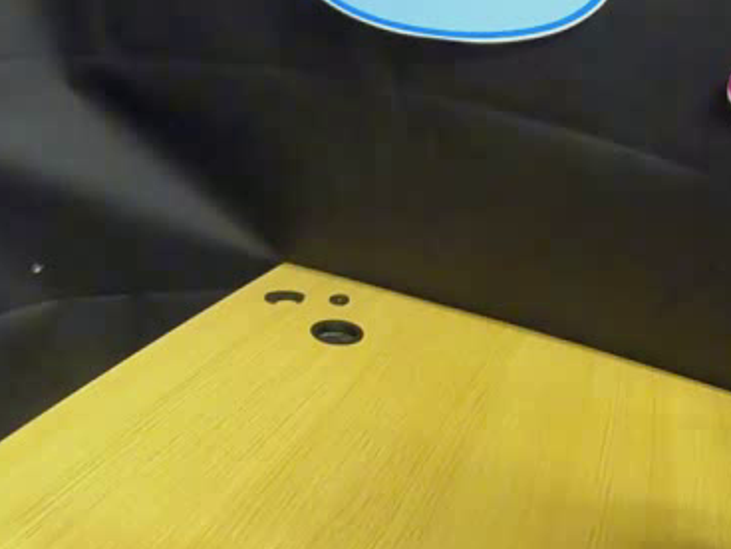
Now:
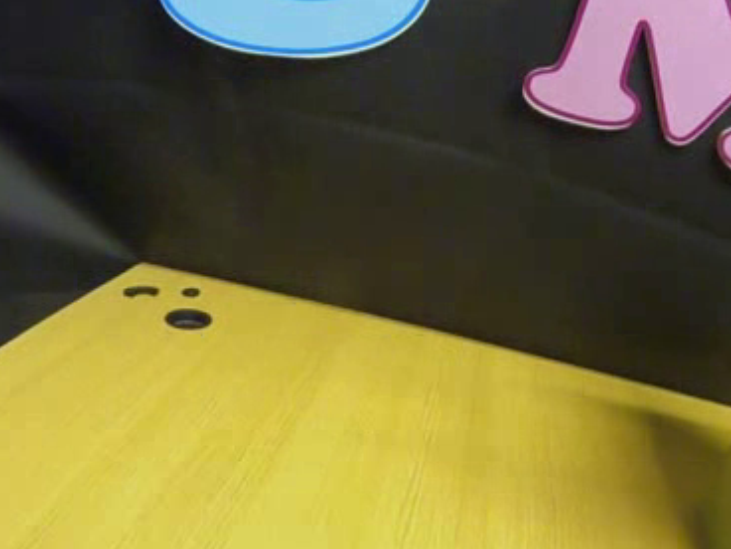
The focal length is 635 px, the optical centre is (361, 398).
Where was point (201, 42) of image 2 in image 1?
[355, 23]
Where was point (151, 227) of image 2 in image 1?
[299, 227]
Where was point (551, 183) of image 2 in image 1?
out of view
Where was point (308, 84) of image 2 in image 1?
[479, 73]
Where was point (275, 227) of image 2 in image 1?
[440, 233]
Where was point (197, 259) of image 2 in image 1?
[348, 263]
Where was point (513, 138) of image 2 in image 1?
[711, 145]
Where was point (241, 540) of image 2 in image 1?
out of view
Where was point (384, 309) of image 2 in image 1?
[558, 329]
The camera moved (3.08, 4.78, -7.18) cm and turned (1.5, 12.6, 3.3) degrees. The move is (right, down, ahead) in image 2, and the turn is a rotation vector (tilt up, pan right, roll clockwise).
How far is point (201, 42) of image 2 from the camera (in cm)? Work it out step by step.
In image 1: (355, 23)
Lens distortion: too large to triangulate
Depth by eye ~ 55.5 cm
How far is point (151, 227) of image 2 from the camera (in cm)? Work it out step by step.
In image 1: (299, 227)
Lens distortion: too large to triangulate
Depth by eye ~ 73.4 cm
